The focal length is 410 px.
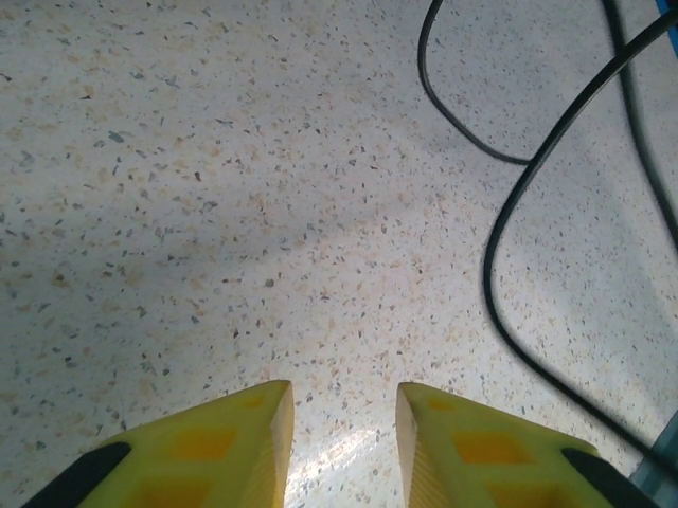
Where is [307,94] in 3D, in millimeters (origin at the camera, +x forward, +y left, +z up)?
(186, 14, 72)

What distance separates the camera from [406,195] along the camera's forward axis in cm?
20.4

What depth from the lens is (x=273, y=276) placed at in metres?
0.160

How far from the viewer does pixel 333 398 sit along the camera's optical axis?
0.533 feet

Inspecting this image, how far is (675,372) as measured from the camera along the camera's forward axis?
0.305m

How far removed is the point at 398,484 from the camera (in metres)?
0.169

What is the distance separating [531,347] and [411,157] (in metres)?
0.125

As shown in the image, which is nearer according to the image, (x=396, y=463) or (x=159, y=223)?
(x=159, y=223)

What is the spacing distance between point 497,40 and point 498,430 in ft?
0.921

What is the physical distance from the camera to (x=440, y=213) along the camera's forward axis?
214 mm

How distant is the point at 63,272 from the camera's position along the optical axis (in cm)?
12.6

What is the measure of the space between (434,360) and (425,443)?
0.132 m

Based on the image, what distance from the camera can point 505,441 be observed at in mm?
68

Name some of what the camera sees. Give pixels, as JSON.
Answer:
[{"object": "black cable", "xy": [488, 266]}]

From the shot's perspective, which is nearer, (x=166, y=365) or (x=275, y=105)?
(x=166, y=365)

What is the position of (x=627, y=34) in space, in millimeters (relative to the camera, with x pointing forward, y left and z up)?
(393, -278, 211)

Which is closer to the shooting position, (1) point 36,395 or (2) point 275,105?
(1) point 36,395

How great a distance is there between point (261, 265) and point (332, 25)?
0.128 m
